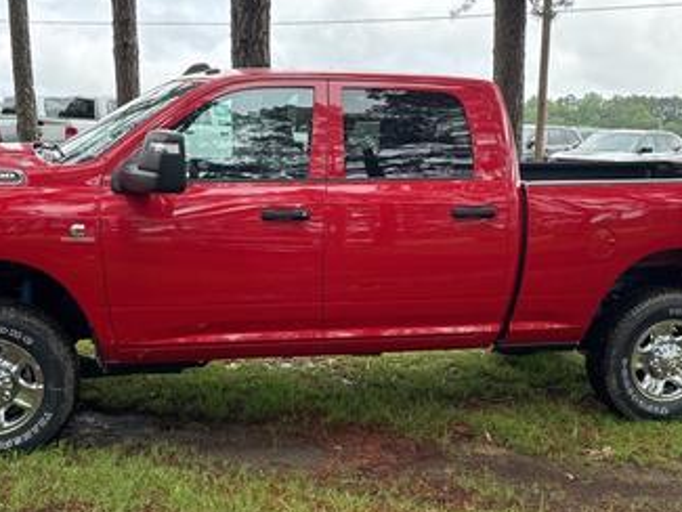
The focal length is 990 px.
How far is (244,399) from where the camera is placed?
19.4 feet

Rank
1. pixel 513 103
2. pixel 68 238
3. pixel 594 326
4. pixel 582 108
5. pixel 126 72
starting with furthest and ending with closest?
1. pixel 582 108
2. pixel 126 72
3. pixel 513 103
4. pixel 594 326
5. pixel 68 238

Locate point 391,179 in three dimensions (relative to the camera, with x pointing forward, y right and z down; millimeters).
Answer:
(5227, 264, -397)

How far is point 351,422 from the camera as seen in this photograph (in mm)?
5656

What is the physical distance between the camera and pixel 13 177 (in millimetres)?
4742

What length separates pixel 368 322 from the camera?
526 centimetres

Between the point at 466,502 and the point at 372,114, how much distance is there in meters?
2.06

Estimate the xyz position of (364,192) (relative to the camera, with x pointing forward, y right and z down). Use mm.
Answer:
(5141, 119, -326)

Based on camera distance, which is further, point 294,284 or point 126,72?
point 126,72

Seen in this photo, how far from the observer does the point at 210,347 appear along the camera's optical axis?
16.6ft

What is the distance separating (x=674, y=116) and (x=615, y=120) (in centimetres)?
268

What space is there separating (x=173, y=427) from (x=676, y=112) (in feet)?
147

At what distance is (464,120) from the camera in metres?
5.44

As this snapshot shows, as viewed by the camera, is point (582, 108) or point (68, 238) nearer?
point (68, 238)

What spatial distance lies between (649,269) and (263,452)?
2540mm

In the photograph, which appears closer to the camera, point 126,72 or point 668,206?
point 668,206

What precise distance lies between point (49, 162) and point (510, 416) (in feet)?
9.68

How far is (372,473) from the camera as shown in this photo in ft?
16.0

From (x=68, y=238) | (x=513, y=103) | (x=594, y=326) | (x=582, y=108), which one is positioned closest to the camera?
(x=68, y=238)

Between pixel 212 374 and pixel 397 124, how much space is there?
218 centimetres

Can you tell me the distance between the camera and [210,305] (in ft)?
16.4

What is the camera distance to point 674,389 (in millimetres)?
5860

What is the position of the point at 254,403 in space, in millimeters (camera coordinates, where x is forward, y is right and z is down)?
(5852, -510, 878)
